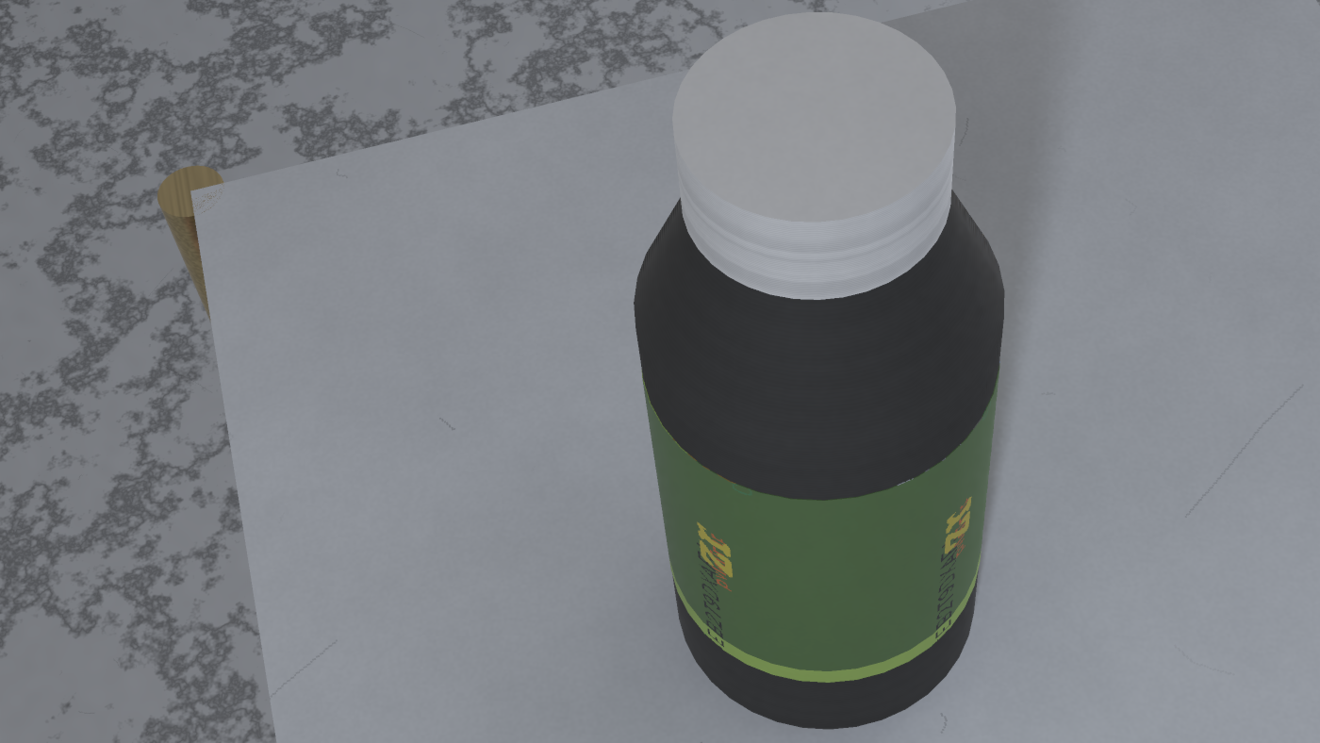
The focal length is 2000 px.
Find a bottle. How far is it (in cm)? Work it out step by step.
Location: (820, 371)
Edges: (639, 354), (997, 385)
Span in pixels = √((997 − 639)² + (385 − 354)²) = 359 px
Physical span ≈ 4.2 cm
Distance from the camera = focal length × physical span / span in pixels = 2000 × 4.2 / 359 = 23.4 cm
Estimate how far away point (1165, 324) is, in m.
0.320
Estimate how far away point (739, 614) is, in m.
0.263
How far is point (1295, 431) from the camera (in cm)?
30.7
